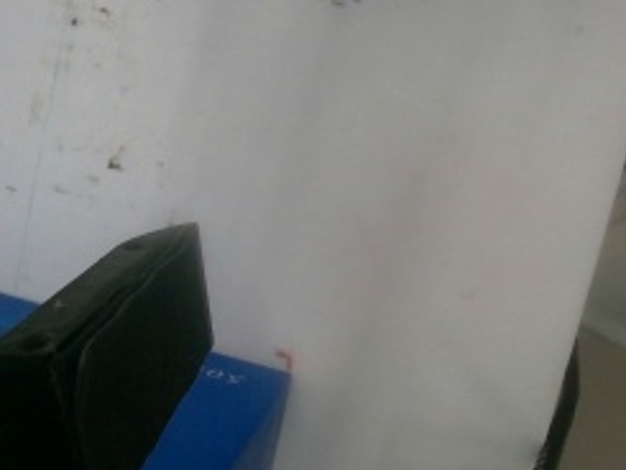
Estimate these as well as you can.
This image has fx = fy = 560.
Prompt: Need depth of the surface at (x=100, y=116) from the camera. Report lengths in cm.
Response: 30.9 cm

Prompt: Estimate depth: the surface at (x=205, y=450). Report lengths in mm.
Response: 223 mm

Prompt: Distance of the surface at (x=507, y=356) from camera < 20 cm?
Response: nope

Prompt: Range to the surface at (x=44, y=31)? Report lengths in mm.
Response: 310 mm

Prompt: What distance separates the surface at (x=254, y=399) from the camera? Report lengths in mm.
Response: 269 mm

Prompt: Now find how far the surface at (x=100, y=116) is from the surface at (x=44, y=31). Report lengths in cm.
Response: 5.2 cm

